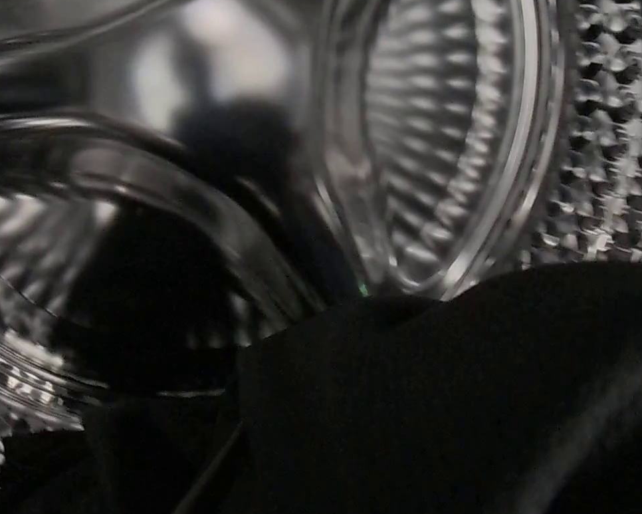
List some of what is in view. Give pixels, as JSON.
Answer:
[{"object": "shiny perforated drum", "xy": [190, 48]}, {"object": "black garment", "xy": [534, 431]}]

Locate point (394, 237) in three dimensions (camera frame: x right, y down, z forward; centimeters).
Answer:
(5.0, -1.3, 23.3)

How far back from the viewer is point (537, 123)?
245 millimetres

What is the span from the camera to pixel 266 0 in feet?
0.384

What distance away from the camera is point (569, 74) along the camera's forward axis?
0.214 meters

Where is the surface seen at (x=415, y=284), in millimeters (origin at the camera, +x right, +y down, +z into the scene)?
(72, 22, 264)

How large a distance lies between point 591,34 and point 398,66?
169mm

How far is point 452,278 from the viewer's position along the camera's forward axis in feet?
0.910

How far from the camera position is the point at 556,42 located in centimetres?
21.0

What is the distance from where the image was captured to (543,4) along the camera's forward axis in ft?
0.654

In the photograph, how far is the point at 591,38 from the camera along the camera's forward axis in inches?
7.32

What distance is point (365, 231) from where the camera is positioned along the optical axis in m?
0.209

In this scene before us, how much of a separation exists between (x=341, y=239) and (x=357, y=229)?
0.012 m

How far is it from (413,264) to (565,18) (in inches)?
8.87

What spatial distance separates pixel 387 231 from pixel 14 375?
0.891ft

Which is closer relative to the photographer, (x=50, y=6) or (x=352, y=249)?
(x=50, y=6)
